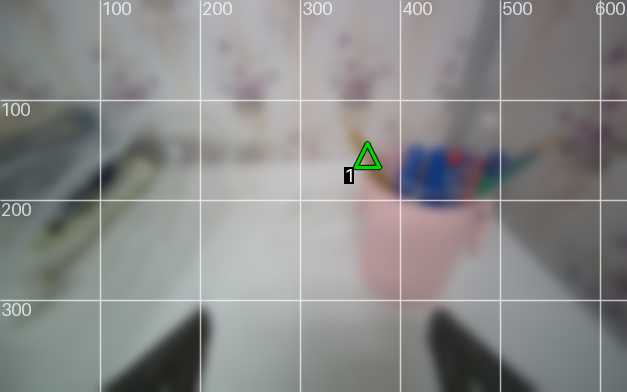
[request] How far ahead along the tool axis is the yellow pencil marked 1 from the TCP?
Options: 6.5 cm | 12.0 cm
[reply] 12.0 cm
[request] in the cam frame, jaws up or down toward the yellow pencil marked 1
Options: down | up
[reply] up
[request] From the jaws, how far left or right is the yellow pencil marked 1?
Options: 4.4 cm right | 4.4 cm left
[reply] 4.4 cm right
